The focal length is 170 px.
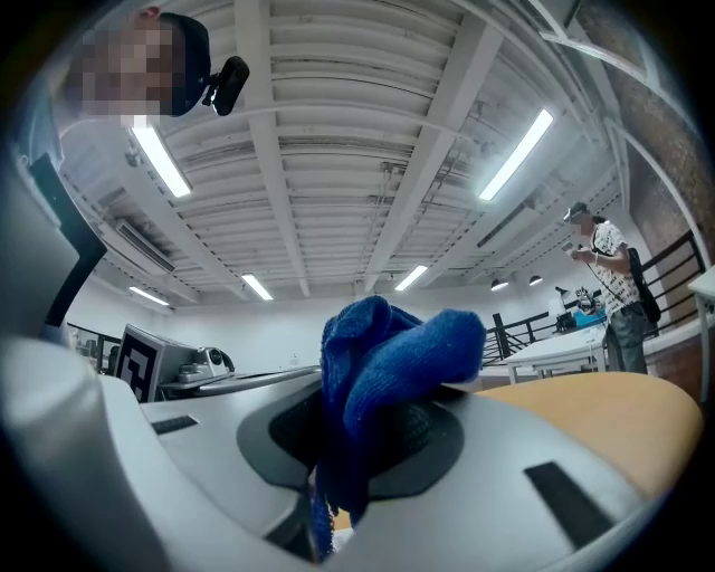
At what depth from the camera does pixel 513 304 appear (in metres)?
4.389

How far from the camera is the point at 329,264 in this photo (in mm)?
3634

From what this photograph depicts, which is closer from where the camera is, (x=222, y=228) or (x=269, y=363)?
(x=222, y=228)

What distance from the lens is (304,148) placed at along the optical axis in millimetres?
1377

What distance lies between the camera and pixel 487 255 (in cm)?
388.9

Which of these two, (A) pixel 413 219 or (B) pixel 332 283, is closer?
(A) pixel 413 219

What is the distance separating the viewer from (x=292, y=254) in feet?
8.784

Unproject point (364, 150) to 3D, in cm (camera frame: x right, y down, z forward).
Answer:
(8.5, -141.7, 150.3)

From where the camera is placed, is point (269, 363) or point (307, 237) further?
point (269, 363)

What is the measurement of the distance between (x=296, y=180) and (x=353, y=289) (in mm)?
3134

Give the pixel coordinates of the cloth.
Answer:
(391, 359)

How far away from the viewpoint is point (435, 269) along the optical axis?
13.515 ft

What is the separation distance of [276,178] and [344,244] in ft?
5.676

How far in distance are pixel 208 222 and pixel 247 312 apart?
263.9 cm

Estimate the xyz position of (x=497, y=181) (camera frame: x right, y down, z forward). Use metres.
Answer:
(1.483, -1.086, 1.302)

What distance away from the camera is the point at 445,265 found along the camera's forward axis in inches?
148.21

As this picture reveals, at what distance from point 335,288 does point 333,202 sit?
261.9cm

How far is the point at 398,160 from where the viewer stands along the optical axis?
1.660 metres
